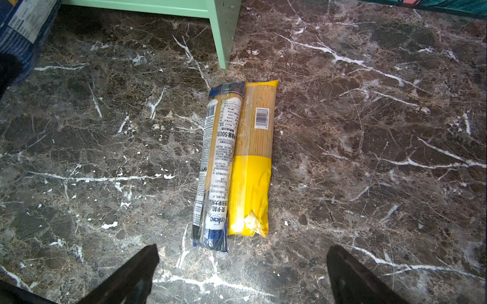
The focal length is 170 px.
Lateral alignment with the blue-ended pack at x=210, y=221: which direction should the gripper move?
Left.
Looking through the camera, how would the blue-ended pack at x=210, y=221 have to move, left/right, up/down and forward/back, to end up at the yellow-ended pack at x=251, y=172? (Unit: millimeters)
64 millimetres to the right, 68 millimetres up, 22 millimetres forward.
